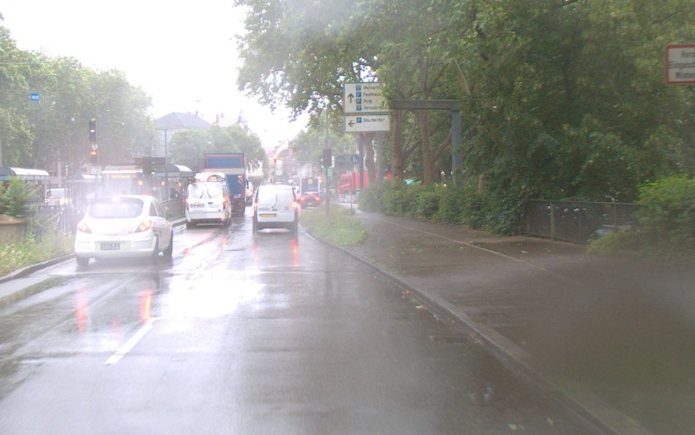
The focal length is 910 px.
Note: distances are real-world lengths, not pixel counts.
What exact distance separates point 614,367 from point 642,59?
55.7ft

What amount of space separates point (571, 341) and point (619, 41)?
15.6 m

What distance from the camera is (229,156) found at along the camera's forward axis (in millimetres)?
57223

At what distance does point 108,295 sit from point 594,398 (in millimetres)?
13241

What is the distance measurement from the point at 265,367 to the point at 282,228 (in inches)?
1036

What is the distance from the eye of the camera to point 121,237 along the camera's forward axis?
59.8 ft

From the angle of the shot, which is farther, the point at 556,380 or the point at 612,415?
the point at 556,380

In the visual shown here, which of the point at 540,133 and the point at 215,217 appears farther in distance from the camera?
the point at 215,217

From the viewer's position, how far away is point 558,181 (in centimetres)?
2560

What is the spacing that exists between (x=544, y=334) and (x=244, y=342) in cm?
311

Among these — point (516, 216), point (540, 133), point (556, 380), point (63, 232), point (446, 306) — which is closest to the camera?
point (556, 380)

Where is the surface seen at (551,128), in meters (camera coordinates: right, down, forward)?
(5.68, -2.38, 25.49)

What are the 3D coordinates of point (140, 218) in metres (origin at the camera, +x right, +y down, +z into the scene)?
(-4.22, 0.03, 18.38)

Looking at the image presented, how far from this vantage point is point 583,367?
24.5ft

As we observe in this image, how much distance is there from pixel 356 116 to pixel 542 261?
63.7 ft

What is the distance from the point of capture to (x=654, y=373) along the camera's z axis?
7.41 m

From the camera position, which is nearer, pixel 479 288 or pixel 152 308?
pixel 479 288

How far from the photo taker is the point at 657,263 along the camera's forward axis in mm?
16252

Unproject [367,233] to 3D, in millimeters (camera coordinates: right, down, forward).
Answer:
(620, 496, 28853)

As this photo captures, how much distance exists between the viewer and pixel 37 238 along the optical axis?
2263 centimetres

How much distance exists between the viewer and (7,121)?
75573 mm

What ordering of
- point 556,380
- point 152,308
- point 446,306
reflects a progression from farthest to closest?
point 152,308 → point 446,306 → point 556,380

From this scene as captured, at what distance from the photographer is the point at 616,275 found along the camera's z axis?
14.9 m
